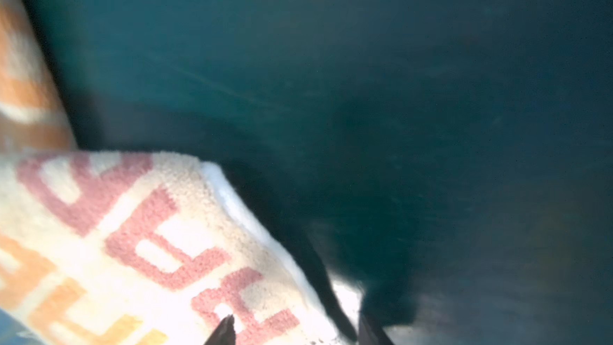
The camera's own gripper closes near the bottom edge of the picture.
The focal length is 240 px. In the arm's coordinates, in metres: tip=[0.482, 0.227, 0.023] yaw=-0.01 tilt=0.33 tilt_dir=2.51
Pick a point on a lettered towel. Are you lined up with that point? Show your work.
Lettered towel: at (118, 249)
Going straight down, the gripper lands at: (289, 330)
Offset right in the image ~ -0.068 m
Offset up in the image ~ 0.029 m
Image right, in the arm's axes = (cos(yaw), sin(yaw)) = (cos(-0.01), sin(-0.01)) = (1.000, -0.010)
Image up, in the arm's axes = (-sin(yaw), cos(yaw)) = (0.010, 1.000)
Move = offset right * image right + offset up * image up = -0.068 * (1.000, -0.010) + 0.029 * (0.010, 1.000) = (-0.068, 0.030) m
Goal = tip + move = (0.482, 0.227) + (-0.068, 0.030) = (0.414, 0.257) m
Length of the move = sqrt((-0.068)**2 + 0.030**2) = 0.074 m
Lined up (within 0.02 m)? 0.074 >= 0.02, so no
